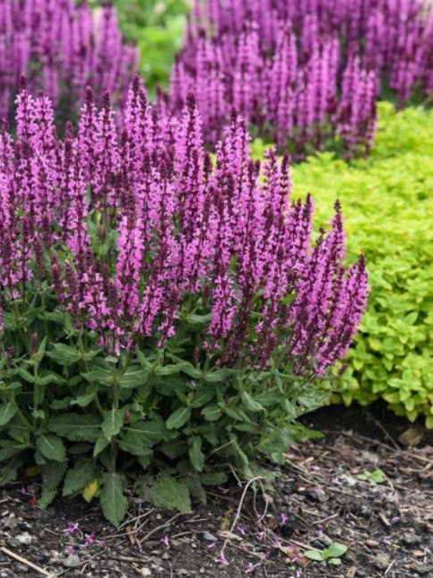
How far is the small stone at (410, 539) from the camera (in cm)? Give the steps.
Edge pixels: (399, 539), (421, 539)
Actual size: about 9.5 cm
Size in pixels = 421 - 399 = 22 px
Focal length: about 920 px
Distance from the camera = focal length * actual size / size in pixels = 920 * 9.5 / 22 = 397.3 cm
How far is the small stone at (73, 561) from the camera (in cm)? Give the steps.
Edge pixels: (62, 562), (81, 562)
Actual size: about 7.3 cm
Size in pixels = 81 - 62 = 19 px
Distance from the camera = focal length * actual size / size in pixels = 920 * 7.3 / 19 = 353.5 cm
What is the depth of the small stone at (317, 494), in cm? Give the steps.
Edge pixels: (307, 494), (326, 494)
Actual size: about 9.1 cm
Size in pixels = 326 - 307 = 19 px
Distance from the camera = focal length * actual size / size in pixels = 920 * 9.1 / 19 = 440.6 cm
